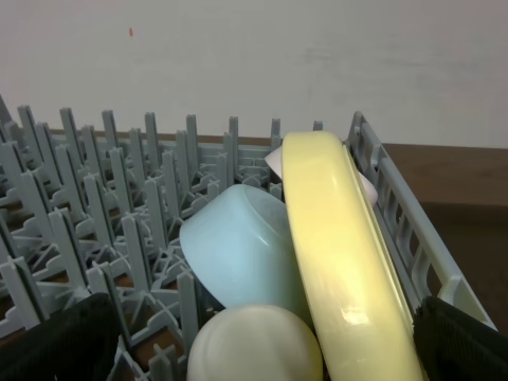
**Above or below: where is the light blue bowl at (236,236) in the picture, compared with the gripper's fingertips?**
above

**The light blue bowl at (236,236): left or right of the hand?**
left

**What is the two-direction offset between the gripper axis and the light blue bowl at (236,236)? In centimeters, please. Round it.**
2 cm left, 4 cm down

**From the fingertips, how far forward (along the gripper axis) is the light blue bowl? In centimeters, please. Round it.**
10 cm

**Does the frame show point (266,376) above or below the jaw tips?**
below

